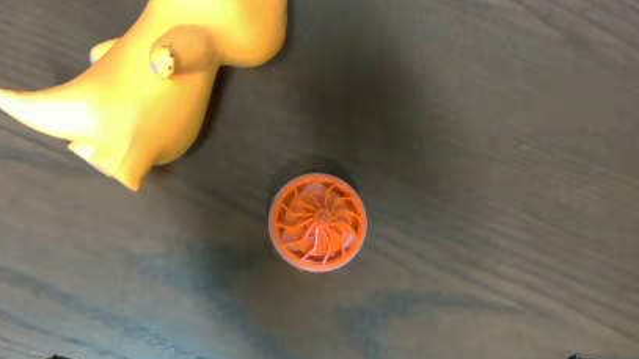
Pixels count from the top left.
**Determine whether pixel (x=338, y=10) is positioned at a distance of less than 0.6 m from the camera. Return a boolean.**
true

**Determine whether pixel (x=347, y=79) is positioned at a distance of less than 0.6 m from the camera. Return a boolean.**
true

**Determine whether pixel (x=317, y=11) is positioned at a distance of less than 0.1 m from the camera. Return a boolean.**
false

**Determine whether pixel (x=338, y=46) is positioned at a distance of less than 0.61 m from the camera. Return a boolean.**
true

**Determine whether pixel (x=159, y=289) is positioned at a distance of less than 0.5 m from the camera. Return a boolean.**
true

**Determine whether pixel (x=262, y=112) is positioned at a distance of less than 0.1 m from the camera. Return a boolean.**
false

